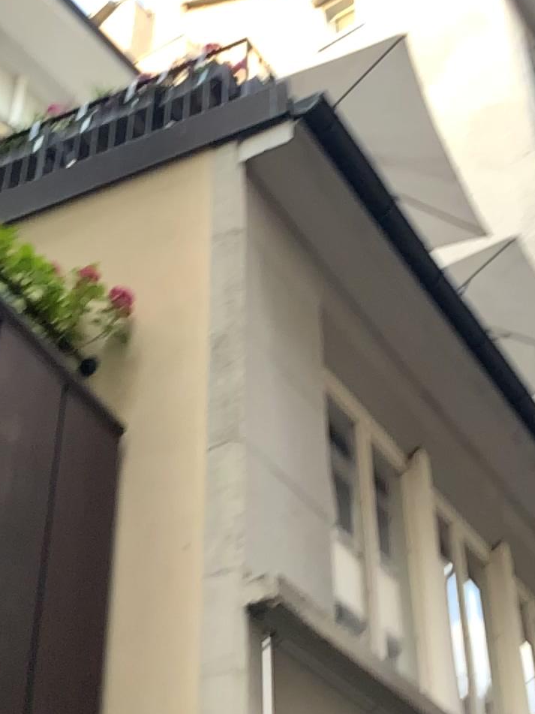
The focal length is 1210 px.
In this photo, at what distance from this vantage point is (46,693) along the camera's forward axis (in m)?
3.80

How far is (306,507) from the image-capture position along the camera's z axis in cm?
484

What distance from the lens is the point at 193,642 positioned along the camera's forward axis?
401 centimetres

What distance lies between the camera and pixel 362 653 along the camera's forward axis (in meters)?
4.63

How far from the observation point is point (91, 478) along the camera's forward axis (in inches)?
175

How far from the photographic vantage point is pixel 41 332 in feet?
15.4

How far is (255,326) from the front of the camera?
4.87 meters

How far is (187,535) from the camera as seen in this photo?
169 inches
